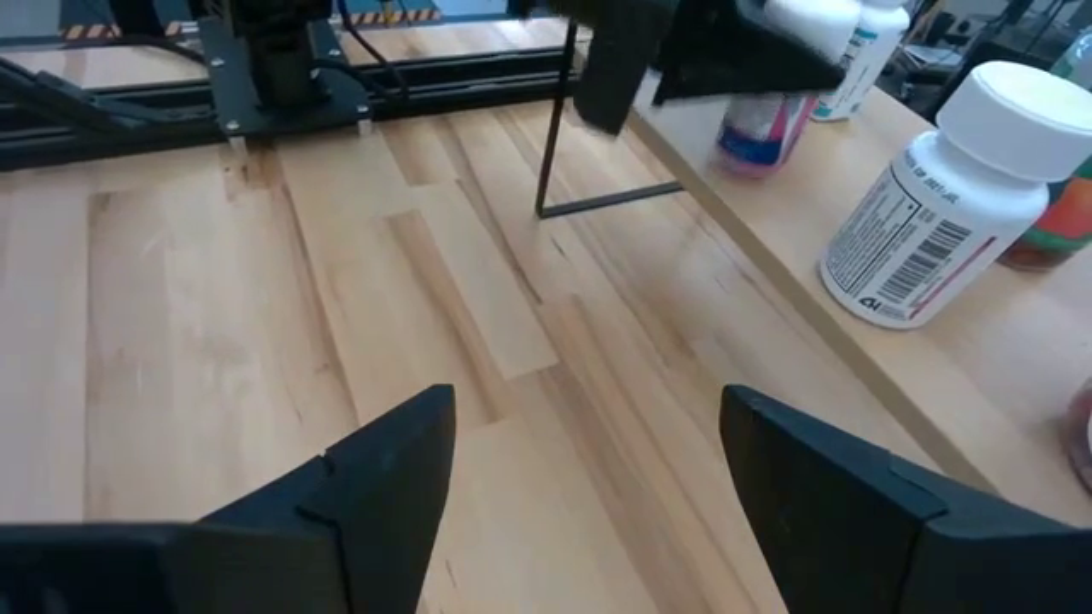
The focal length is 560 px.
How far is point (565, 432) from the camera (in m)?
0.345
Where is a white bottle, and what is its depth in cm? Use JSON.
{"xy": [958, 196], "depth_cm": 18.5}
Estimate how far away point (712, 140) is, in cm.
30.8
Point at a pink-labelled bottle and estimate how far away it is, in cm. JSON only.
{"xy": [763, 121], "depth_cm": 25.8}
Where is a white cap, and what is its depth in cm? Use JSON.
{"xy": [1014, 118], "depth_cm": 16.8}
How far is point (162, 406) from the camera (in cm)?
31.8
